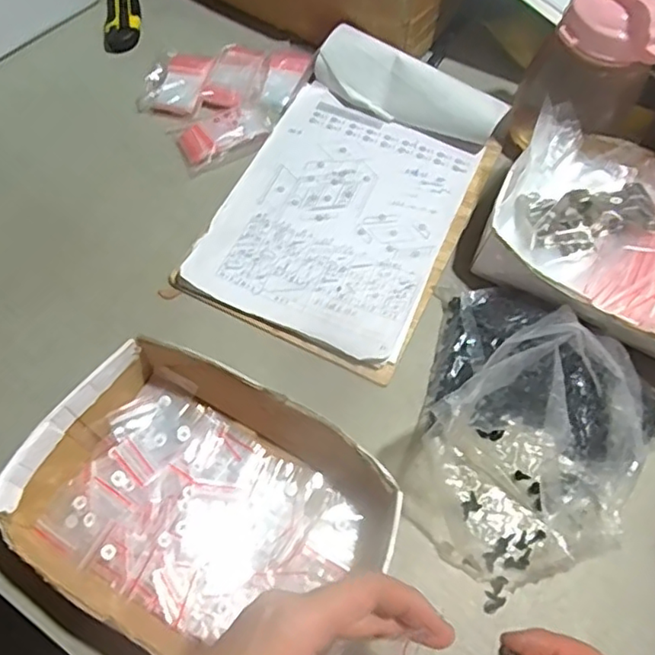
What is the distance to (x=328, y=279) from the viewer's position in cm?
56.0

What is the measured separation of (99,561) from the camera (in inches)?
17.05

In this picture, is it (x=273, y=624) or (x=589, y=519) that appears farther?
(x=589, y=519)

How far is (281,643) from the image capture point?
0.291 metres

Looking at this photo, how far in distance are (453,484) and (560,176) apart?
0.332 metres

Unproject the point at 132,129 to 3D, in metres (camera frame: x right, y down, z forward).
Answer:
(-0.202, -0.205, 0.624)

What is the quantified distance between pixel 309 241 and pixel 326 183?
0.072 metres

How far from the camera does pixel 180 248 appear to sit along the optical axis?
56.4cm

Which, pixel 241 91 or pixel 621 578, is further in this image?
pixel 241 91

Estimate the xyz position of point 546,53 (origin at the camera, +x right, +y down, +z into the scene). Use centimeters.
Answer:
(21.6, -27.0, 59.6)

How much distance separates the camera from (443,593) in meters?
0.448

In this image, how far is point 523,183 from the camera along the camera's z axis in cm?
58.5

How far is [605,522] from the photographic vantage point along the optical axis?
462 millimetres

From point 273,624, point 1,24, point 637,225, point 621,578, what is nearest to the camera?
point 273,624

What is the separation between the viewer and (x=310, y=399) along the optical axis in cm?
51.6

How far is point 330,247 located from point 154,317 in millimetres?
175

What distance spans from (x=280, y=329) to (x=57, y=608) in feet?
0.893

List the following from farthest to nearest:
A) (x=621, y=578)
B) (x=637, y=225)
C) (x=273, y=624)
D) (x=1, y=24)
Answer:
(x=1, y=24) → (x=637, y=225) → (x=621, y=578) → (x=273, y=624)

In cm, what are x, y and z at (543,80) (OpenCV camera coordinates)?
(21.5, -24.6, 60.1)

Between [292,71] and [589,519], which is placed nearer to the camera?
[589,519]

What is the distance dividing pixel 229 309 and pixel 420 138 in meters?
0.281

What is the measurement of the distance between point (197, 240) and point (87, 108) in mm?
195

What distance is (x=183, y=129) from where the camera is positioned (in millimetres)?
634
